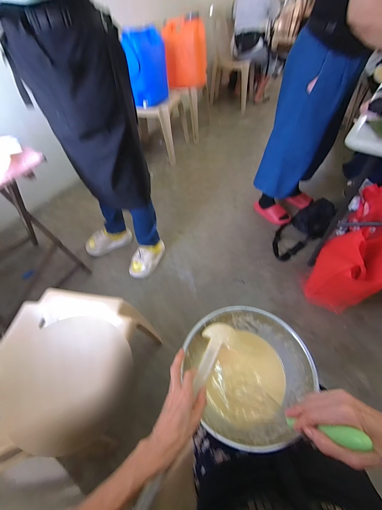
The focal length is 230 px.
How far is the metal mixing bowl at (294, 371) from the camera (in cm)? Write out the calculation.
Edges: (250, 306), (250, 452)
Real size ≈ 30.6 cm
Size in pixels = 452 - 306 = 146 px
Depth = focal length × real size / size in pixels = 230 × 30.6 / 146 = 48.2 cm
